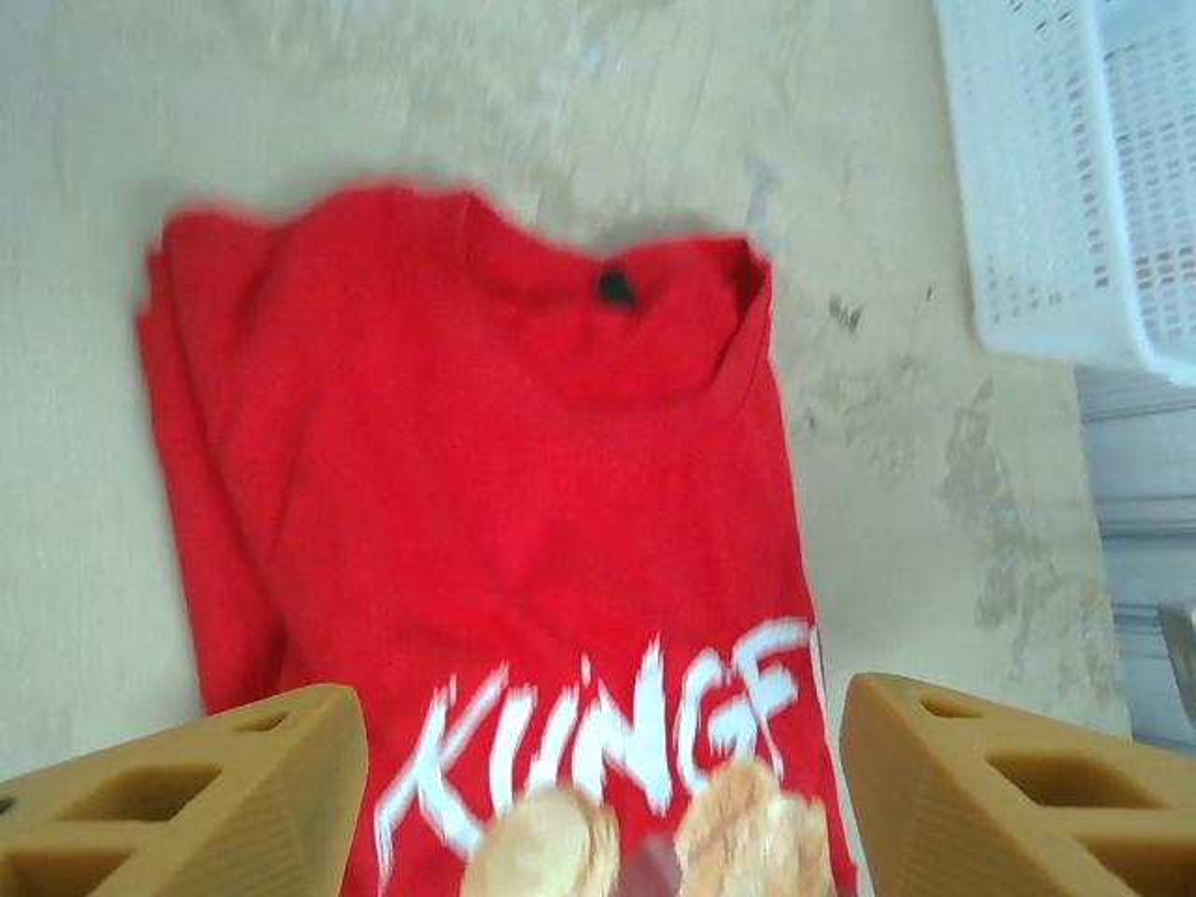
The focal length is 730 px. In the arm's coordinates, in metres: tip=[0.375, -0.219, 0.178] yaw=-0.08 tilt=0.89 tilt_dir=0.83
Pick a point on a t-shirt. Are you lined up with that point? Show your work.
T-shirt: at (486, 505)
Where the gripper would land, going straight down: (303, 645)
Error right in the image ≈ 0.057 m
Error up in the image ≈ 0.043 m
Image right, in the arm's axes = (cos(yaw), sin(yaw)) = (cos(-0.08), sin(-0.08)) = (0.997, -0.080)
Image up, in the arm's axes = (-sin(yaw), cos(yaw)) = (0.080, 0.997)
Move = error right × image right + error up × image up = 0.057 × (0.997, -0.080) + 0.043 × (0.080, 0.997) = (0.060, 0.038) m
New position = tip + move = (0.375, -0.219) + (0.060, 0.038) = (0.435, -0.181) m
Distance to move = √(0.060² + 0.038²) = 0.071 m
Lined up (within 0.02 m)? 0.071 ≥ 0.02, so no
